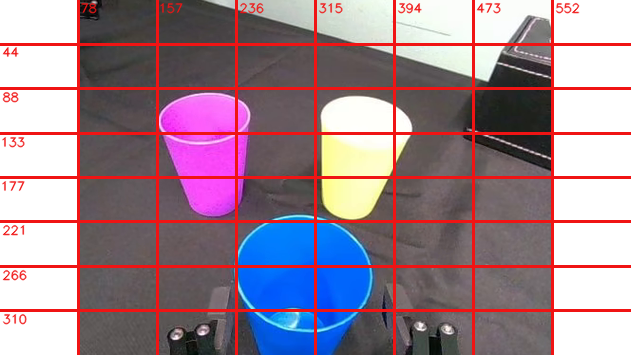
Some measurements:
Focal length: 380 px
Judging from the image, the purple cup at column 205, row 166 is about 9.5 centimeters long.
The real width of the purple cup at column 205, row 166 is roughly 5.4 centimeters.
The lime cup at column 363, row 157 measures 5.4 centimeters across.
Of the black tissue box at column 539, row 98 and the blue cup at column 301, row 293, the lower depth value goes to the blue cup.
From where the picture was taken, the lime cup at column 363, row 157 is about 24.7 centimeters away.
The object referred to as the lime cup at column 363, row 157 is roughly 9.5 centimeters long.
